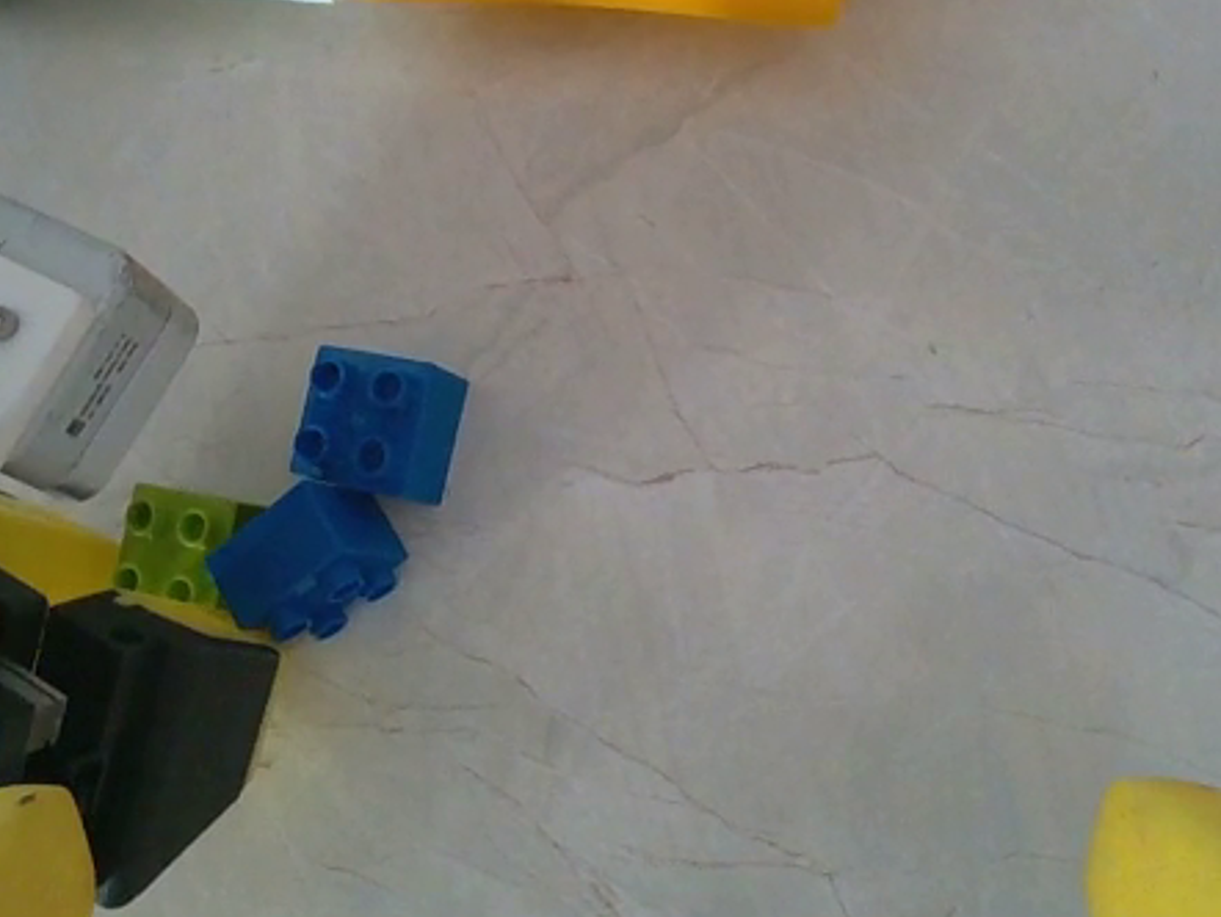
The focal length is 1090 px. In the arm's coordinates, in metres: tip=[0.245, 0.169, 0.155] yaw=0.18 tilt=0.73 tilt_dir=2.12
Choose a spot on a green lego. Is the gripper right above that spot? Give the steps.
Green lego: at (189, 539)
Spot straight below the gripper: (794, 733)
Offset right in the picture ≈ -0.136 m
Offset up in the picture ≈ 0.044 m
Picture right, in the arm's axes = (cos(yaw), sin(yaw)) = (cos(0.18), sin(0.18)) = (0.984, 0.179)
Picture up, in the arm's axes = (-sin(yaw), cos(yaw)) = (-0.179, 0.984)
Move = offset right * picture right + offset up * picture up = -0.136 * (0.984, 0.179) + 0.044 * (-0.179, 0.984) = (-0.142, 0.019) m
Target = tip + move = (0.245, 0.169) + (-0.142, 0.019) = (0.103, 0.188) m
Length of the move = sqrt((-0.142)^2 + 0.019^2) = 0.143 m
Lined up (within 0.02 m)? 0.143 >= 0.02, so no
